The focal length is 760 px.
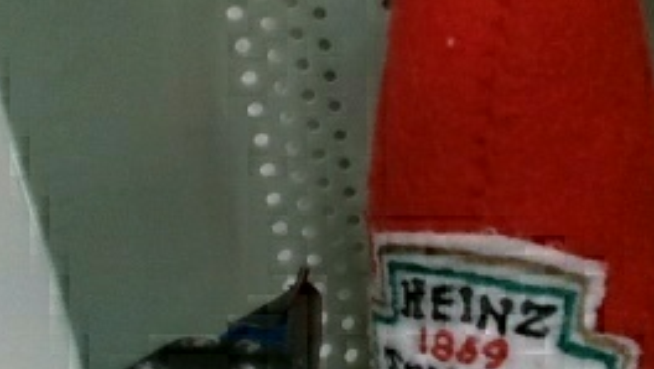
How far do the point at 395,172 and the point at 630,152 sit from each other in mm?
46

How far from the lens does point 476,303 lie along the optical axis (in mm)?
148

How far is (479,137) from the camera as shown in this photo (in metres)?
0.14

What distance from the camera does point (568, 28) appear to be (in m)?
0.14

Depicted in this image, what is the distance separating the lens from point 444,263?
0.15 meters

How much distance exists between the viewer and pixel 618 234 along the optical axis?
0.481ft

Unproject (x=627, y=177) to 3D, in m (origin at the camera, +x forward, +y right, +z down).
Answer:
(0.147, 0.058, -0.001)

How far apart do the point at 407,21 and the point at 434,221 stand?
0.04 metres

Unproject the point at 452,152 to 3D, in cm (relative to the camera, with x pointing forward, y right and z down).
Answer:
(14.5, 2.4, -0.6)

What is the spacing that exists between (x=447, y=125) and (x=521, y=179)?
0.02 meters

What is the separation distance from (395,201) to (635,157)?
1.87 inches

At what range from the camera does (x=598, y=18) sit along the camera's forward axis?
14.3cm

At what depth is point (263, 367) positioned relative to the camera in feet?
0.39

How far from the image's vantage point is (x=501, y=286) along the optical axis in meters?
0.15

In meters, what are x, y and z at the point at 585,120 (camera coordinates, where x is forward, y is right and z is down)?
(0.143, 0.049, -0.012)

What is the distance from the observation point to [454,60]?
14.4 cm

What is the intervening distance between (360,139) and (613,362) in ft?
0.25

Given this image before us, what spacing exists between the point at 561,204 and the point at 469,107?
25 millimetres
